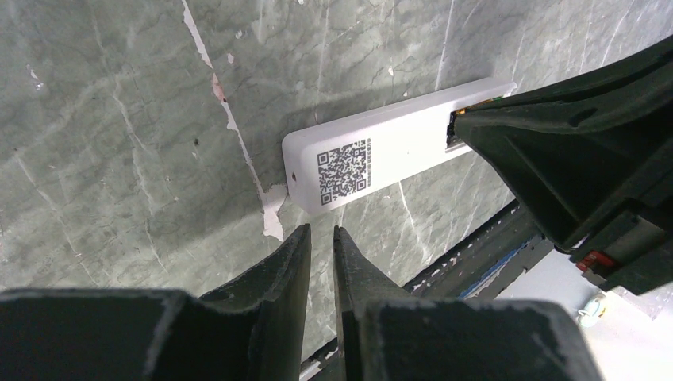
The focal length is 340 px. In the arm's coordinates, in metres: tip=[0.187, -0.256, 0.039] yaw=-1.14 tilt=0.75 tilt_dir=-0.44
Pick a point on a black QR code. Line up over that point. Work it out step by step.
Black QR code: pixel (344, 163)
Where the gripper would land: (289, 206)
Error right in the image ≈ 0.017 m
Error up in the image ≈ 0.026 m
Image right, in the arm's axes = (cos(yaw), sin(yaw)) = (cos(-1.14), sin(-1.14)) = (0.418, -0.909)
Image up, in the arm's axes = (-sin(yaw), cos(yaw)) = (0.909, 0.418)
Move = error right * image right + error up * image up = 0.017 * (0.418, -0.909) + 0.026 * (0.909, 0.418) = (0.031, -0.005) m
Target = tip + move = (0.187, -0.256) + (0.031, -0.005) = (0.218, -0.261) m
Distance to move = sqrt(0.031^2 + (-0.005)^2) = 0.031 m
Lined up before moving (within 0.02 m)? 0.031 >= 0.02, so no
